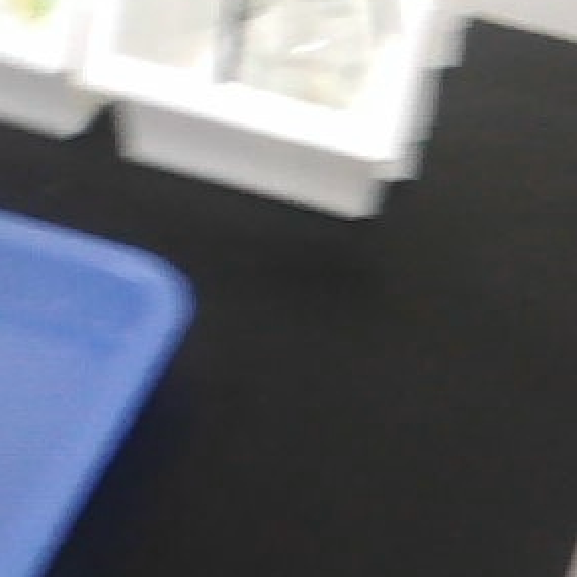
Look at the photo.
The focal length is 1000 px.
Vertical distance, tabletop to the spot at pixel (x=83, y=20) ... 0.072 metres
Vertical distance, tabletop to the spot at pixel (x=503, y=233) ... 0.000 metres
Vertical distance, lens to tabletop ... 0.314 metres
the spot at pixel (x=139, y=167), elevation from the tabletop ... 0.000 metres
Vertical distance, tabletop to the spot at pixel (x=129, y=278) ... 0.031 metres
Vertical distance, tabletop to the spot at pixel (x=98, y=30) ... 0.073 metres
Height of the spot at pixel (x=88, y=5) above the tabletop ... 0.078 metres
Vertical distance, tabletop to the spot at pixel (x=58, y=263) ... 0.028 metres
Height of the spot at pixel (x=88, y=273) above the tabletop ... 0.027 metres
